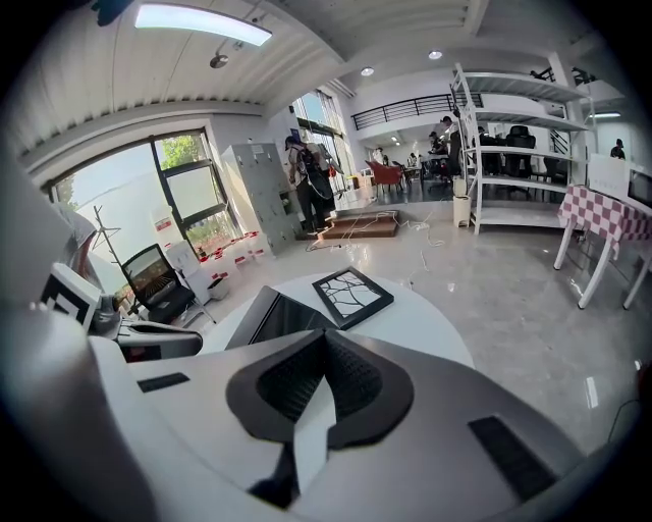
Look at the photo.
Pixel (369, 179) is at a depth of 544 centimetres.
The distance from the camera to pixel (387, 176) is 301 centimetres.
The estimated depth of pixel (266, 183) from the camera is 226 centimetres.
